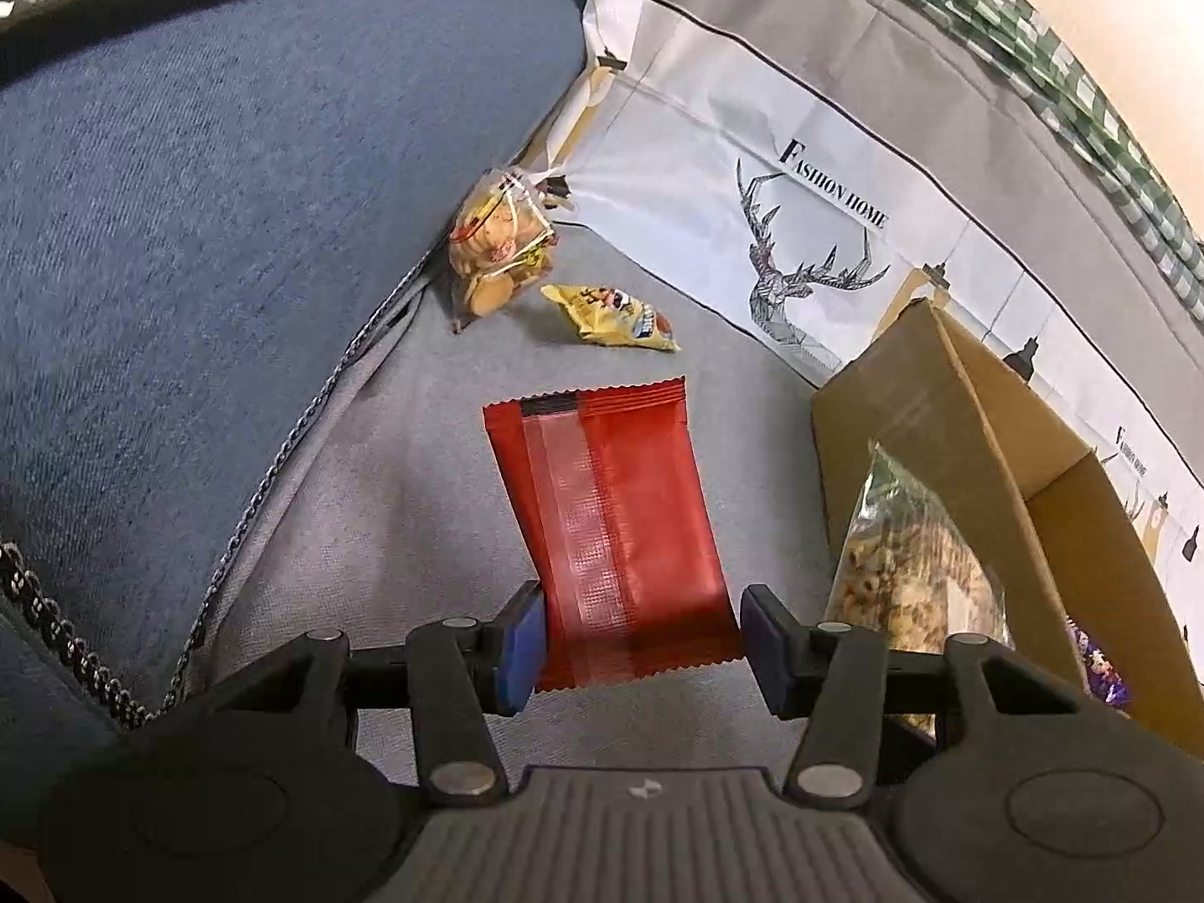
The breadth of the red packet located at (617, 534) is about 5 cm.
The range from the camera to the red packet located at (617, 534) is 15 cm.
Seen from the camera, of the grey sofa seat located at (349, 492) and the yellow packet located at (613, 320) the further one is the yellow packet.
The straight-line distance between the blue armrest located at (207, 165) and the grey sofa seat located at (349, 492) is 15 cm.
